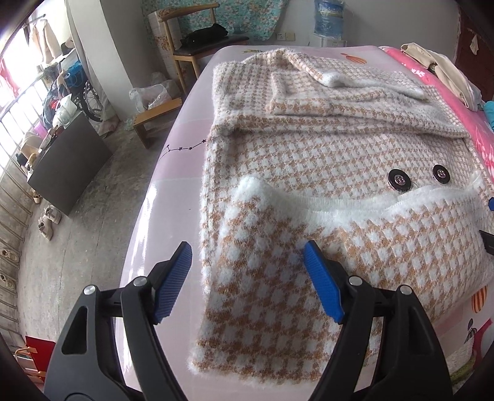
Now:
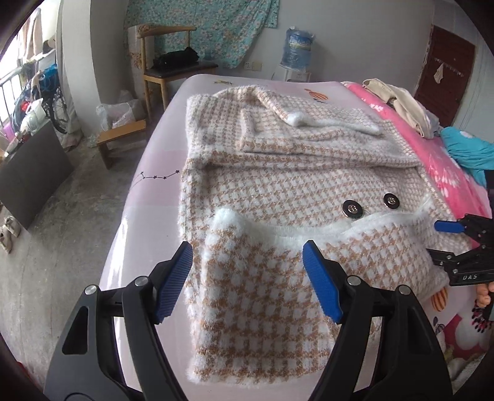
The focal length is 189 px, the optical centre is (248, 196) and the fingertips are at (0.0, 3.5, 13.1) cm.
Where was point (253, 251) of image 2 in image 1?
[279, 228]
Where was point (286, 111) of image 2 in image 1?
[320, 71]
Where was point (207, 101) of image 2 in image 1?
[234, 68]
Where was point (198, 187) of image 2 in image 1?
[224, 155]
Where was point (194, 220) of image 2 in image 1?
[218, 190]
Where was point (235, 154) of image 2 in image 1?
[265, 117]
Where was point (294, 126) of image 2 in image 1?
[330, 86]
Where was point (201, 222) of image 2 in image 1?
[225, 193]
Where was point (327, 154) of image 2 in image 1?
[369, 115]
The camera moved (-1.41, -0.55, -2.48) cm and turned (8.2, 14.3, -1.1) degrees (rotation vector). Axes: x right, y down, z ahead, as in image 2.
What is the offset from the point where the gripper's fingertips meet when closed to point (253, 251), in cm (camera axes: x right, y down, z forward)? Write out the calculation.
In image 1: (279, 228)
Lens distortion: small
Without the rotation = (279, 228) rotated by (-8.2, -14.3, 1.1) degrees = (231, 257)
Disparity in x = 231 - 253 = -22 px
Pixels from centre = 231 - 248 = -17 px
Depth = (focal length × move right - pixels from centre × move ahead) / disparity = (189 × (-1.41) - (-17) × (-2.48)) / (-22) = (-266.49 - 42.16) / (-22) = -308.65 / (-22) = 14.0 cm
Right of the camera = (x - centre x) × depth / focal length = (253 - 248) × 14.0 / 189 = 0.4 cm
Down from the camera = (y - centre y) × depth / focal length = (251 - 196) × 14.0 / 189 = 4.1 cm
Offset = (right, down, depth) - fingertips = (0.4, 4.1, 14.0) - (0.0, 3.5, 13.1) = (0.4, 0.6, 0.9) cm
Between the fingers? maybe
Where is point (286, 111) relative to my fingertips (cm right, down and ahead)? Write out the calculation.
In image 1: (320, 71)
Lens distortion: too large to triangulate
Estimated depth ≈ 27.8 cm
Right of the camera ≈ 6.2 cm
Down from the camera ≈ -13.7 cm
Offset = (right, down, depth) - fingertips = (6.2, -13.7, 27.8) - (0.0, 3.5, 13.1) = (6.2, -17.2, 14.7) cm
Between the fingers? no
